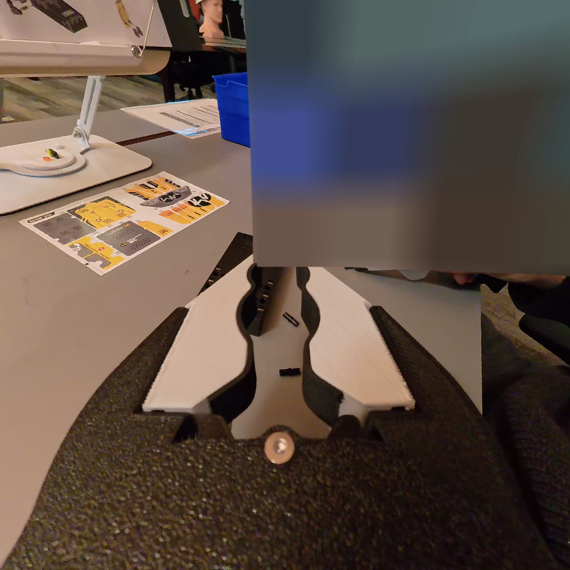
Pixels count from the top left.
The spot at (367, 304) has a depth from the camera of 9.7 centimeters.
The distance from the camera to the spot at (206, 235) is 30.6 centimeters.
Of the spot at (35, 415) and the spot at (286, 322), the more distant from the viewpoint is the spot at (286, 322).
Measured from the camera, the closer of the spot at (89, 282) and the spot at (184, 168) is the spot at (89, 282).
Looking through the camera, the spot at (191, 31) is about 35.7 centimeters away.
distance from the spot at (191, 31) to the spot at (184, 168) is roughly 18.0 centimeters
